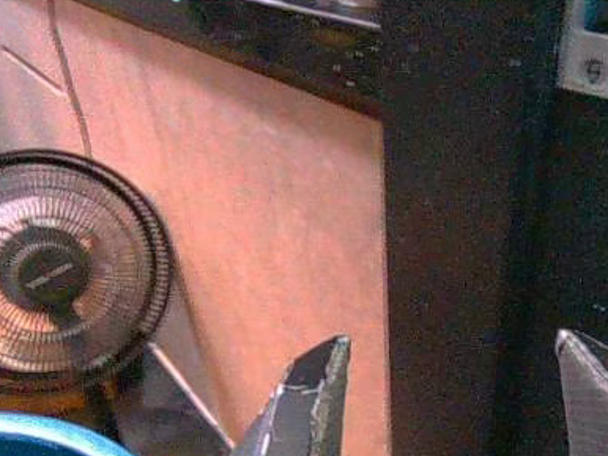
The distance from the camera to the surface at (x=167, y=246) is 934 mm.
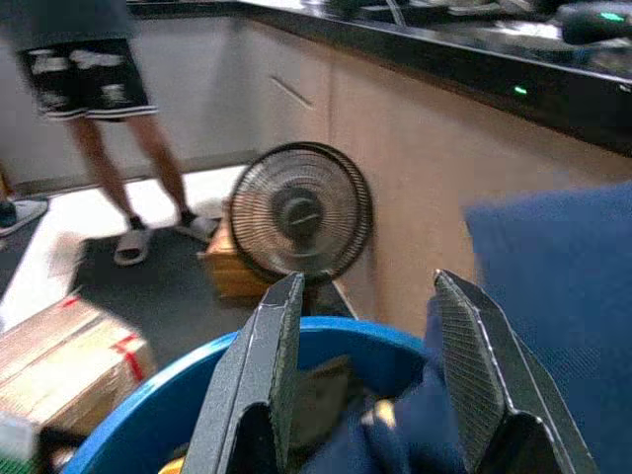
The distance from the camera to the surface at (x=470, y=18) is 1021 mm.
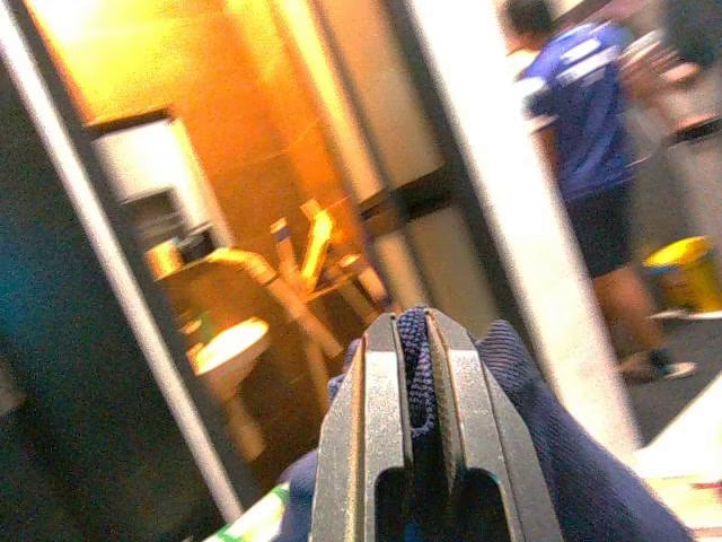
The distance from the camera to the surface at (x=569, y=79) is 1254 mm.
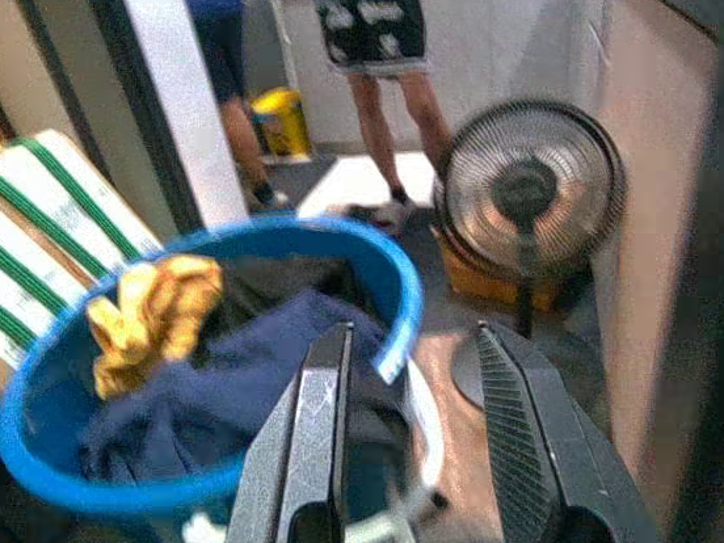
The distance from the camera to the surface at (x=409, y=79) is 1412 mm.
